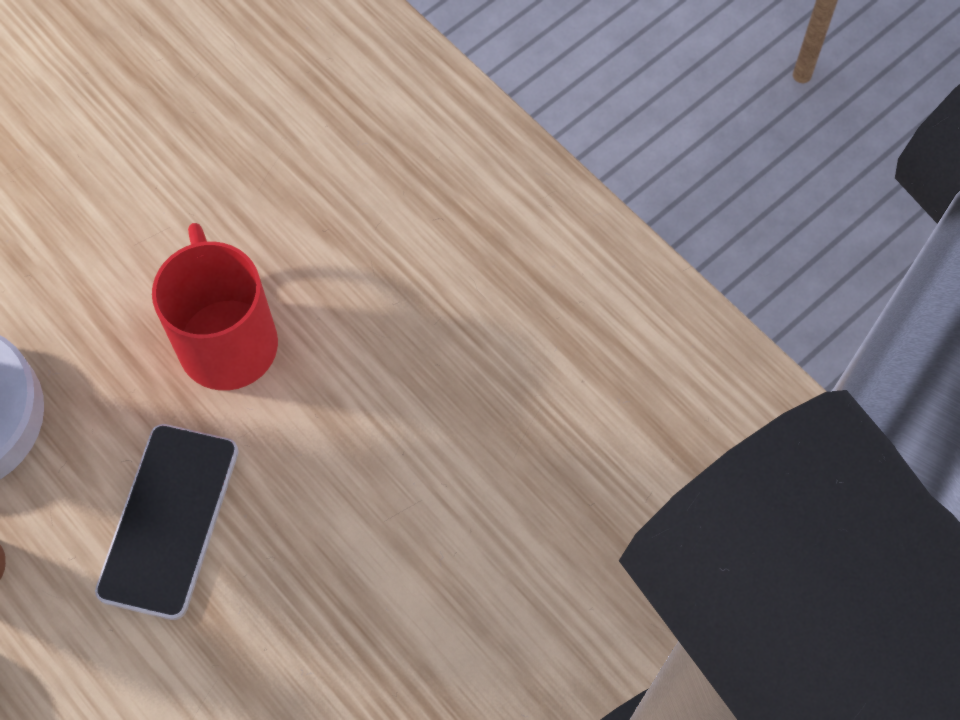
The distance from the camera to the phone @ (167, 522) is 43 inches.
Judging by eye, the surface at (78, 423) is 44 inches from the camera.
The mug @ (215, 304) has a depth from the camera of 46 inches.
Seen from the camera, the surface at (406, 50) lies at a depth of 50 inches.
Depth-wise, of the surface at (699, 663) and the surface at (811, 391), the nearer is the surface at (699, 663).
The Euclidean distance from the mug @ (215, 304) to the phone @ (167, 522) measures 7 inches.
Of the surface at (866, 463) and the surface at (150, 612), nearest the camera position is the surface at (866, 463).
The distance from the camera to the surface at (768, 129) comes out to 83 inches.
